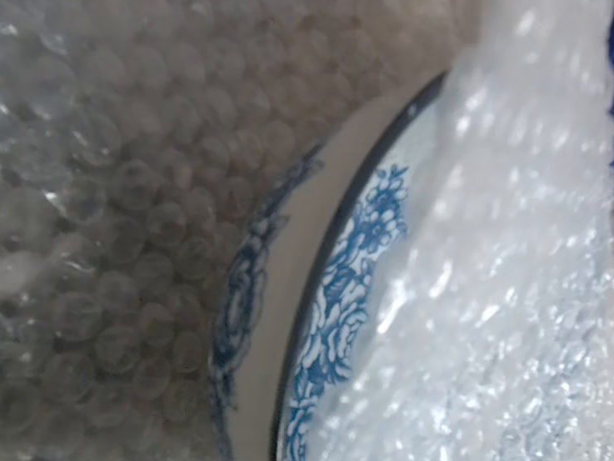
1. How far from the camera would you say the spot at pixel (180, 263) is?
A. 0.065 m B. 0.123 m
B. 0.123 m
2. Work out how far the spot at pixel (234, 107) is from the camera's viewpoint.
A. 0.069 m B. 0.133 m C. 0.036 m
B. 0.133 m
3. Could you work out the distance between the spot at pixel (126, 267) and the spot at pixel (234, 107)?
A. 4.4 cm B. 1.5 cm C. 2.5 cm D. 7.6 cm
A. 4.4 cm
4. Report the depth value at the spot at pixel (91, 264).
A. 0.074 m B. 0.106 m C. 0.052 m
B. 0.106 m
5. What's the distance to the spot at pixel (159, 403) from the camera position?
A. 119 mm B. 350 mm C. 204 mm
A. 119 mm
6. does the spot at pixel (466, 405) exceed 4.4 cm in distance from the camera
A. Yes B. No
A. Yes
